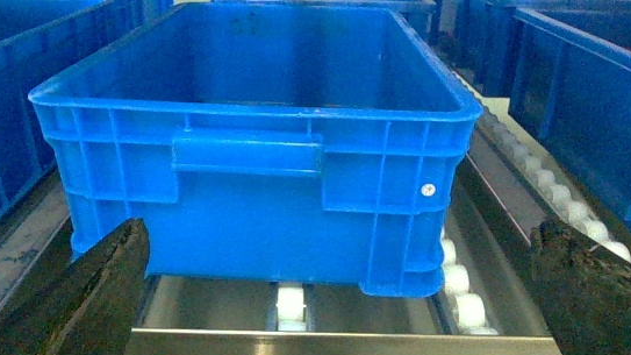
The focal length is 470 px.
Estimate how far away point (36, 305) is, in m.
0.073
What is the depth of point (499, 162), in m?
0.576
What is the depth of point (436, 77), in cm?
39.8
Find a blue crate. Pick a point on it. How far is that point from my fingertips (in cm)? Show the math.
Where the fingertips would meet: pixel (334, 234), depth ≈ 10.1 cm
Blue crate: pixel (274, 135), depth ≈ 31.3 cm
Forward = object depth − fingertip depth = 31.3 − 10.1 = 21.2 cm
Right of the fingertips ≈ -2.1 cm
Down from the fingertips ≈ -1.8 cm
Distance = √(forward² + right² + down²) = √(21.2² + (-2.1)² + (-1.8)²) = 21.4 cm
